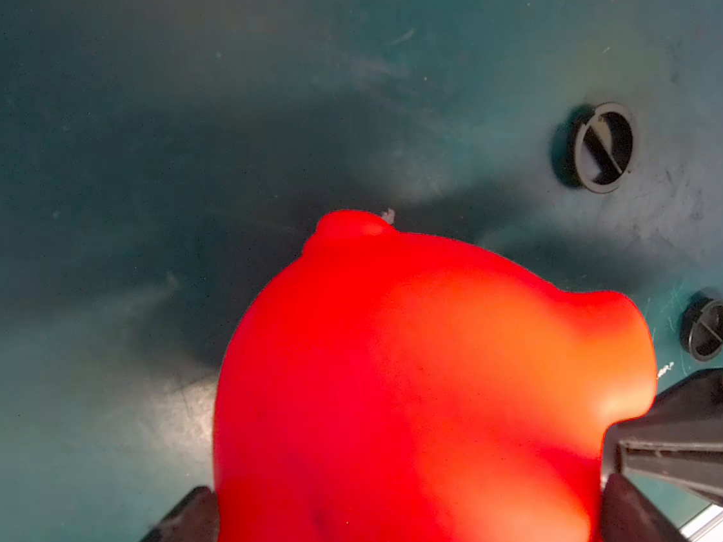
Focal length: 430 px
Prompt: What up/down adjustment of the end effector, in its own frame, centers it on the red piggy bank?
(A) 2.1 centimeters up
(B) 2.1 centimeters down
Response: A

Prompt: What lateral correction lines the TCP up with the red piggy bank? [cm]
Response: 0.4 centimeters to the right.

